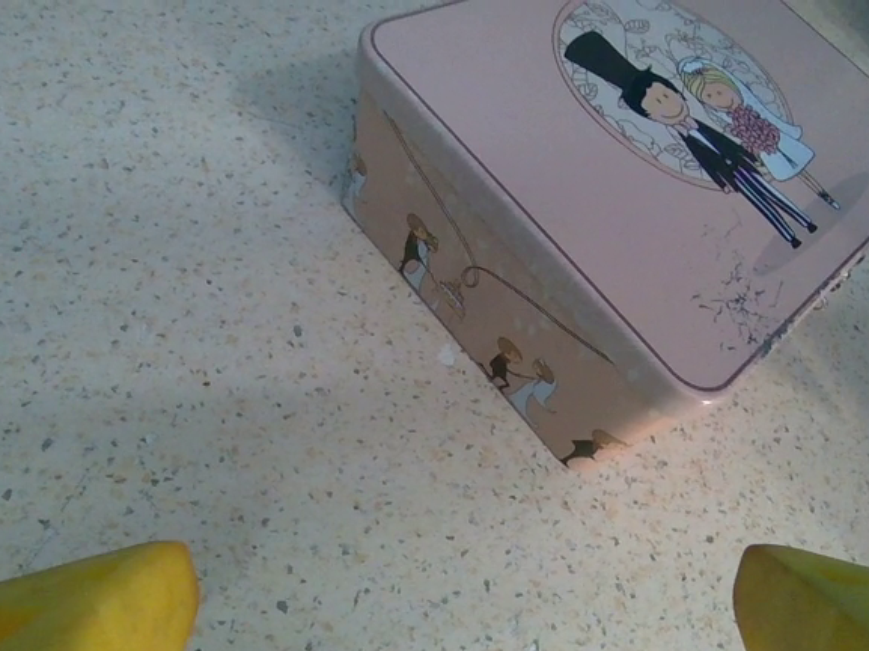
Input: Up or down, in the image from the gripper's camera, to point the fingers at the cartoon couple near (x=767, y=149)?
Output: up
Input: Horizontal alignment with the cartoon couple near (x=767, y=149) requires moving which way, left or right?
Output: right
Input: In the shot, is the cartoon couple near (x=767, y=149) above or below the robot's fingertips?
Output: above
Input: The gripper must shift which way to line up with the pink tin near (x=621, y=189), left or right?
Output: right
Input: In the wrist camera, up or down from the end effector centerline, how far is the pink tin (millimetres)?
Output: 33 mm up
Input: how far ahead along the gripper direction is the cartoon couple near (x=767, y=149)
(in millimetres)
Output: 192 mm
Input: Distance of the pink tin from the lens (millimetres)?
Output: 207 mm
